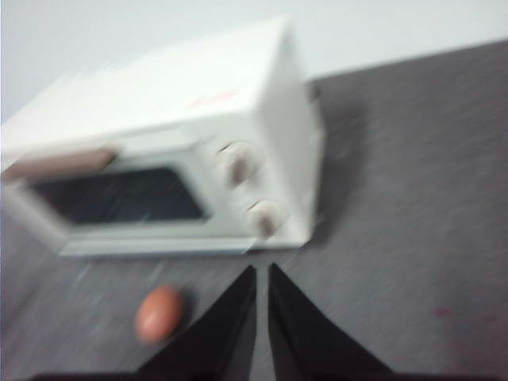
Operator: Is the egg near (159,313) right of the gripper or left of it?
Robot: left
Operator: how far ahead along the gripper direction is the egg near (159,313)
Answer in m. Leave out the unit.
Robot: 0.195
